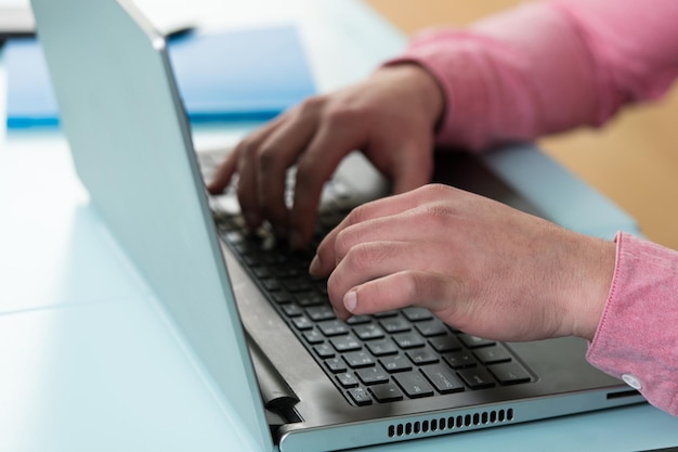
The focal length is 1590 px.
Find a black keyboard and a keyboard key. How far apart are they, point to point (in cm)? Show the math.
Black keyboard: at (374, 337), depth ~ 93.2 cm
Keyboard key: at (414, 385), depth ~ 88.1 cm
Difference across the image ~ 3.1 cm
Depth difference = 93.2 - 88.1 = 5.1 cm
Total distance = sqrt(difference across the image**2 + depth difference**2) = sqrt(3.1**2 + 5.1**2) = 6.0 cm
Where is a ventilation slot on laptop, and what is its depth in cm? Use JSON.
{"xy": [451, 423], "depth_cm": 86.6}
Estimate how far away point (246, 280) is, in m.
1.01
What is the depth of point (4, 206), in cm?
111.5
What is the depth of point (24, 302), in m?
1.00
